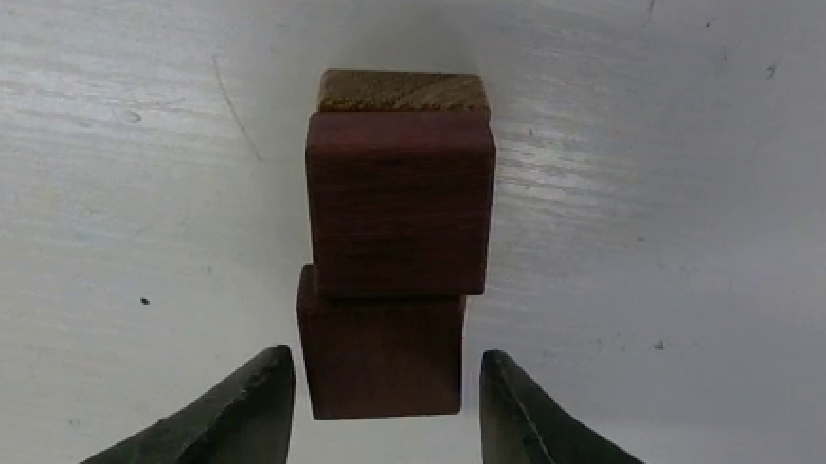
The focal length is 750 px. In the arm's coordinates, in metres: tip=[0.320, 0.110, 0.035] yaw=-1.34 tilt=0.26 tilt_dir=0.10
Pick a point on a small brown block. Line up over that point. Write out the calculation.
Small brown block: pixel (381, 356)
Where the gripper would land: (383, 366)
Offset right in the picture: about 0.000 m
Offset up in the picture: about 0.007 m
Picture right, in the arm's axes = (cos(yaw), sin(yaw)) = (cos(-1.34), sin(-1.34)) = (0.229, -0.973)
Picture up, in the arm's axes = (-sin(yaw), cos(yaw)) = (0.973, 0.229)
Move = offset right * picture right + offset up * picture up = 0.000 * (0.229, -0.973) + 0.007 * (0.973, 0.229) = (0.007, 0.002) m
Goal = tip + move = (0.320, 0.110) + (0.007, 0.002) = (0.327, 0.112) m
Length of the move = sqrt(0.007^2 + 0.002^2) = 0.007 m
Lined up to begin with (within 0.02 m)? 0.007 < 0.02, so yes
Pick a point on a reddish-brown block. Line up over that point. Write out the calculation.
Reddish-brown block: pixel (402, 152)
Where the gripper would land: (383, 366)
Offset right in the picture: about 0.004 m
Offset up in the picture: about 0.049 m
Picture right, in the arm's axes = (cos(yaw), sin(yaw)) = (cos(-1.34), sin(-1.34)) = (0.229, -0.973)
Picture up, in the arm's axes = (-sin(yaw), cos(yaw)) = (0.973, 0.229)
Move = offset right * picture right + offset up * picture up = 0.004 * (0.229, -0.973) + 0.049 * (0.973, 0.229) = (0.049, 0.007) m
Goal = tip + move = (0.320, 0.110) + (0.049, 0.007) = (0.369, 0.117) m
Length of the move = sqrt(0.049^2 + 0.007^2) = 0.049 m
Lined up to begin with (within 0.02 m)? 0.049 >= 0.02, so no
